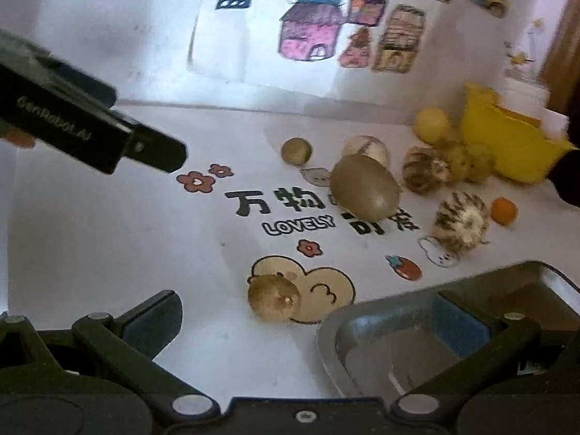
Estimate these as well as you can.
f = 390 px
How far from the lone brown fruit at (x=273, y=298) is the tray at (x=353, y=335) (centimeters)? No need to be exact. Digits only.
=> 5
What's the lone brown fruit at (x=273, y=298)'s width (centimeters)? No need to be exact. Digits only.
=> 3
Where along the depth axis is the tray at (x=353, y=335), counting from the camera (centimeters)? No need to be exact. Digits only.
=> 22
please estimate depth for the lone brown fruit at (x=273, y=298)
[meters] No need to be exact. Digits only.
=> 0.21
